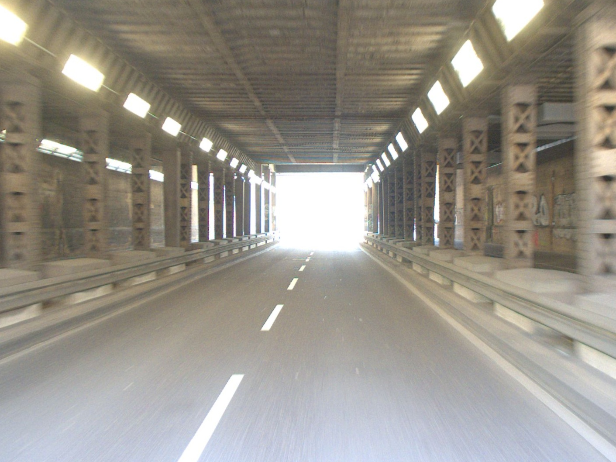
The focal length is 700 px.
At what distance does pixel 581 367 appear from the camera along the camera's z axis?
640 centimetres

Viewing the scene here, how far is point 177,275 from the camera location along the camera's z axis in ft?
62.3

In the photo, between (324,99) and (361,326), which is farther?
(324,99)

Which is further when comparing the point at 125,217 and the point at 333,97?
the point at 125,217

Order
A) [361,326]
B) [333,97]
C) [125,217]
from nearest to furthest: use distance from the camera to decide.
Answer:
1. [361,326]
2. [333,97]
3. [125,217]

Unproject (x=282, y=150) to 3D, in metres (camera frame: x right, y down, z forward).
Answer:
(-1.21, -3.62, 33.49)

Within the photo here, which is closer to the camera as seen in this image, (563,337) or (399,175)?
(563,337)

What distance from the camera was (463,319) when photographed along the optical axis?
35.4 feet

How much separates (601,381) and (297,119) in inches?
715

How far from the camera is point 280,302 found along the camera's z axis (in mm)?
13478

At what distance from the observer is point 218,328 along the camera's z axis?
1038 centimetres

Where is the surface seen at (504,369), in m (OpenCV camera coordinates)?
(2.06, 1.39, 7.32)

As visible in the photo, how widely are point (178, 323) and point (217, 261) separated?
14.7 m

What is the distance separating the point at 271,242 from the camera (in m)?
49.3

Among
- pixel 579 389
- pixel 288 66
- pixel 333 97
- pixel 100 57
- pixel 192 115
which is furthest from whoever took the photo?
pixel 192 115

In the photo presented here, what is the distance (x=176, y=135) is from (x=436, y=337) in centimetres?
1332

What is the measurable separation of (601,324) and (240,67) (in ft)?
35.1

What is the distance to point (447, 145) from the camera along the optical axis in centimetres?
1779

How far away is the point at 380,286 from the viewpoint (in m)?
16.6

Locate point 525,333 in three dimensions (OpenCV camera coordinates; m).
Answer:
(2.62, 1.18, 8.39)

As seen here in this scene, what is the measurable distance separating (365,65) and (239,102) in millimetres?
5704

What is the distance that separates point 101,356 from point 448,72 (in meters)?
9.76

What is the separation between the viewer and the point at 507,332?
865 cm
